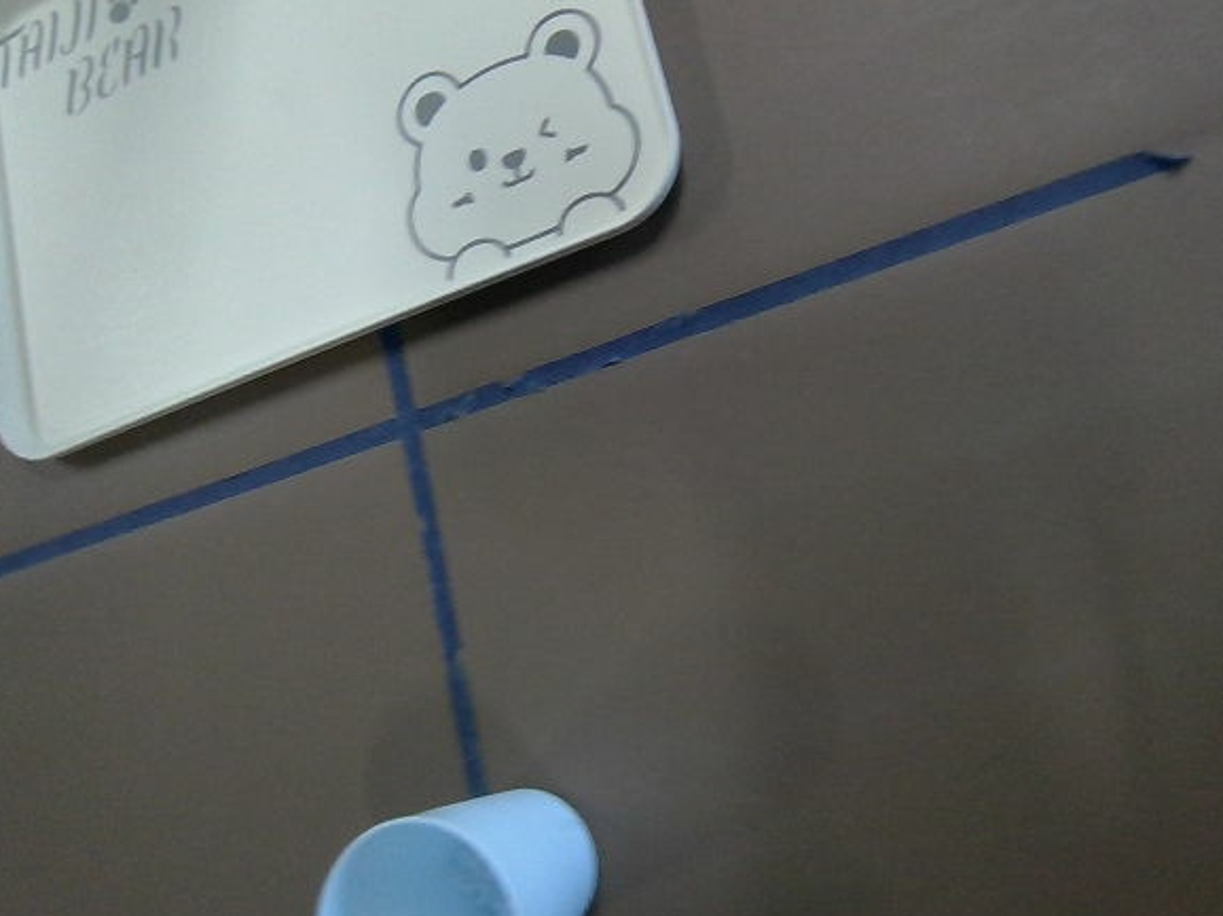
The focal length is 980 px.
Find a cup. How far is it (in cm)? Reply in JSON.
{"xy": [504, 859], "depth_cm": 32.0}
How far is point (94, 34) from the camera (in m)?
0.520
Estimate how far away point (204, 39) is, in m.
0.493
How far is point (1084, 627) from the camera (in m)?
0.335
